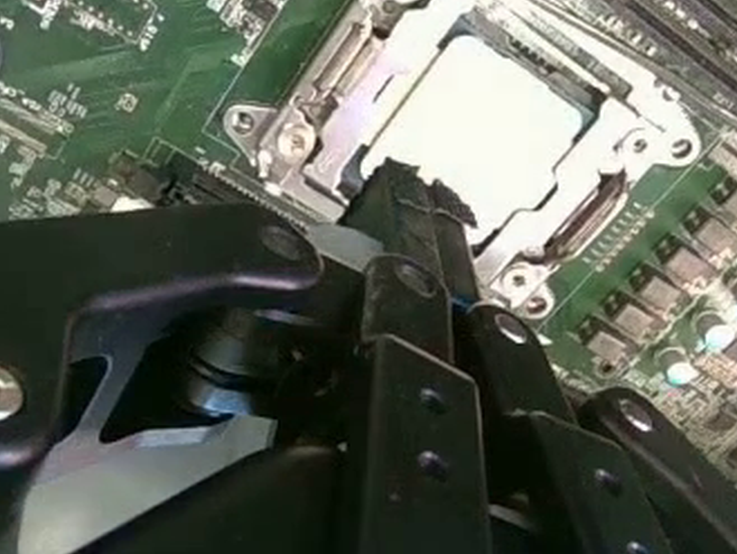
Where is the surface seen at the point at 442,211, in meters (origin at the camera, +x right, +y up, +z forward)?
(0.013, 0.011, 0.156)

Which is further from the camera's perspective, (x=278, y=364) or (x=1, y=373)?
(x=278, y=364)

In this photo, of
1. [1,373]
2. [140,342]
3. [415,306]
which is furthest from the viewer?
[415,306]

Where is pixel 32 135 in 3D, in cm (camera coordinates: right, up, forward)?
(-8.3, 3.5, 21.6)

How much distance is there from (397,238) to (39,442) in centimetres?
7.6

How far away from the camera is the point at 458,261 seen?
0.142 metres

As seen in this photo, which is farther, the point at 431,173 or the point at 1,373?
the point at 431,173

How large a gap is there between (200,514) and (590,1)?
0.547 ft

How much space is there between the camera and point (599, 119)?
211 mm

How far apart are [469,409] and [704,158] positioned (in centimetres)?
15.7

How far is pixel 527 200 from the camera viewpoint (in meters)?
0.222

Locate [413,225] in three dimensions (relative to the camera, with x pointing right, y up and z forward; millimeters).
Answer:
(7, 8, 144)

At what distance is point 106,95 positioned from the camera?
0.692ft

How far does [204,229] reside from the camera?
0.344ft

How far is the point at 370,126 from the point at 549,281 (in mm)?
69

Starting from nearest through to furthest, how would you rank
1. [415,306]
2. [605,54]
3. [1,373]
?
[1,373], [415,306], [605,54]

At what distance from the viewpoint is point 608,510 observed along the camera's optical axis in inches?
3.47

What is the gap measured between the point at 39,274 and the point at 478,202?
0.150 m

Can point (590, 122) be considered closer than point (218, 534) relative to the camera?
No

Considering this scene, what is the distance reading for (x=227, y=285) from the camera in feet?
0.326

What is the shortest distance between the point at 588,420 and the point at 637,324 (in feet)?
0.437

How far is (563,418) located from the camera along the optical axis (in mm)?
109

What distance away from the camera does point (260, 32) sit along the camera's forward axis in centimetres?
20.4
